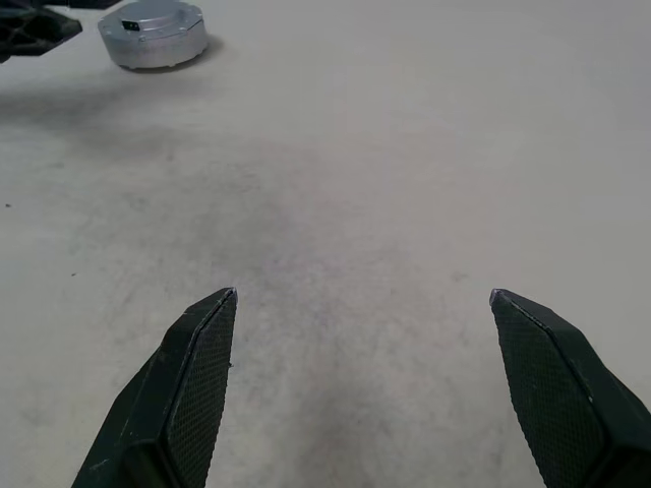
Behind the point at <542, 343>, at a greater camera distance, sits the point at <206, 239>, by 132 millimeters.
Measured from the camera, the motor housing at <154, 35> is 331 millimeters away.
The point at <203, 427> lies at roughly 76 millimeters from the camera.
In camera coordinates, the point at <37, 460> has a depth of 137 millimeters.
The estimated depth of the point at <396, 200> from the camera is 228 millimeters.
Given the point at <352, 404> and the point at <262, 290>, the farther one from the lens is the point at <262, 290>.
distance from the point at <542, 343> to the motor housing at <154, 35> is roughly 368 millimeters
